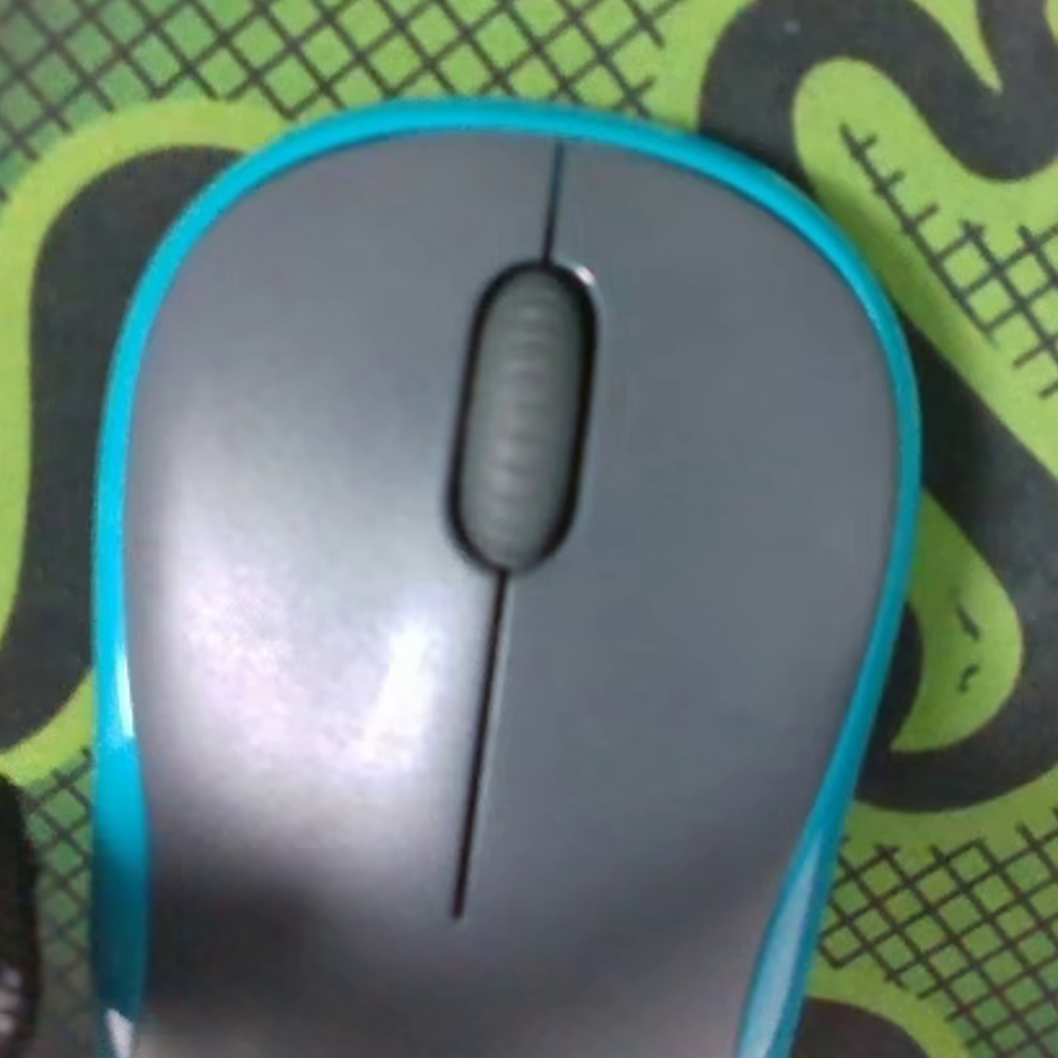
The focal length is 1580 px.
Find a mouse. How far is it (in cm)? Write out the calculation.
Position in the image: (506, 493)
Opposite edges: (97, 599), (903, 599)
Apparent span = 903 − 97 = 806 px
True span ≈ 5.8 cm
Depth = focal length × true span / apparent span = 1580 × 5.8 / 806 = 11.4 cm
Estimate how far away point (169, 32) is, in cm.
12.2
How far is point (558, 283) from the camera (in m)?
0.109
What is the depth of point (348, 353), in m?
0.109
